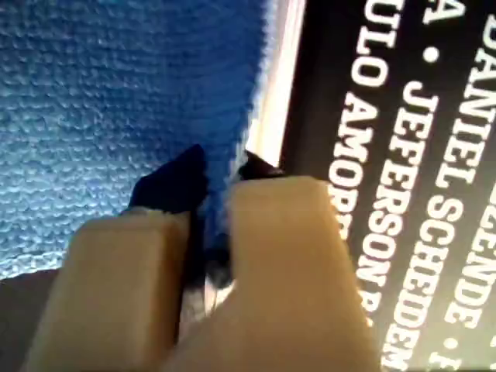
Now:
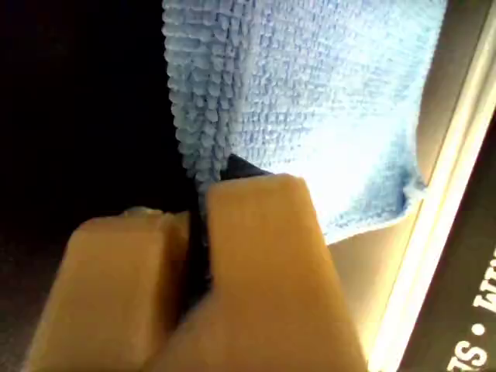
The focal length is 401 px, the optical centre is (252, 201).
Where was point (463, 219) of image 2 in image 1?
[291, 163]
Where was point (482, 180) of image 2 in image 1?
[304, 119]
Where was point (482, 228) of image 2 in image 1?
[310, 169]
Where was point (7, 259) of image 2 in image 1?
out of view
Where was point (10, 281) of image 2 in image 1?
out of view
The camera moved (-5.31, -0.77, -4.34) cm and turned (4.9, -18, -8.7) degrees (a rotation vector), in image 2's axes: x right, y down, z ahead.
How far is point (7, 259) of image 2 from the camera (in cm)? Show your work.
Same point in image 1: out of view, so can't triangulate
Depth: about 11.2 cm
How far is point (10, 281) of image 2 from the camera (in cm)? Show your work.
Same point in image 1: out of view, so can't triangulate
Depth: about 11.5 cm
